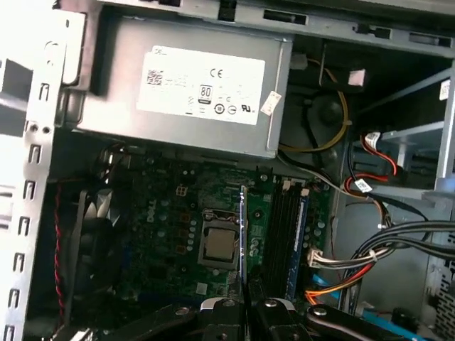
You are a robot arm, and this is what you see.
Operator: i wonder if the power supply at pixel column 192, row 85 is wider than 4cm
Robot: yep
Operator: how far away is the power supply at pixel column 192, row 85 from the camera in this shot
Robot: about 7in
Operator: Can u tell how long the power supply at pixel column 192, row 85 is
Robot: about 5in
